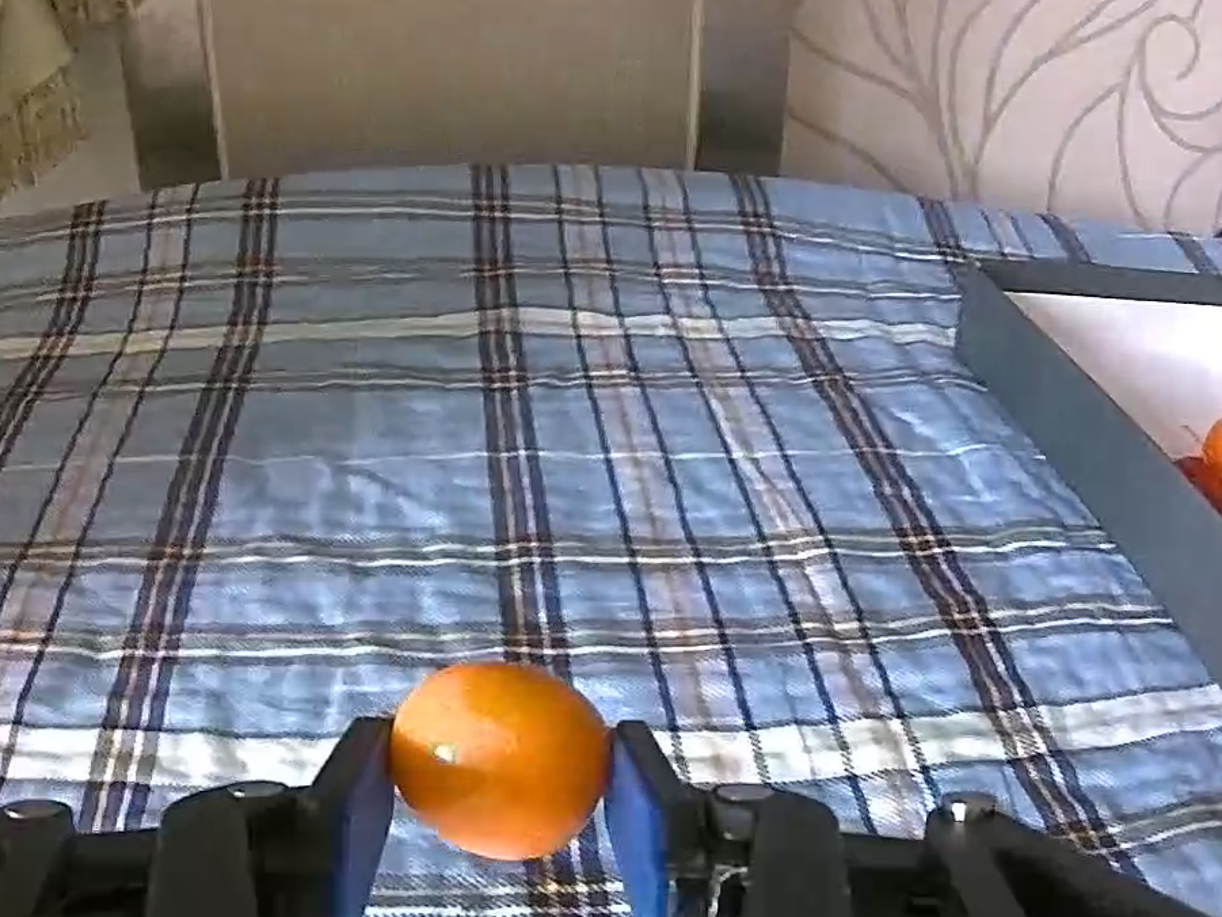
Benchmarked against the orange located at [499, 756], is the blue plaid cloth located at [137, 498] farther or closer from the viewer's standpoint?
Farther
left or right: which way does the orange located at [499, 756] go to reach the blue plaid cloth located at [137, 498]?
Left
Would the orange located at [499, 756] be too wide to fit between fingers spread 80 millimeters apart? (yes/no)
No
From the orange located at [499, 756], which vertical direction in the image leads to the blue plaid cloth located at [137, 498]? Say up or down.
Up
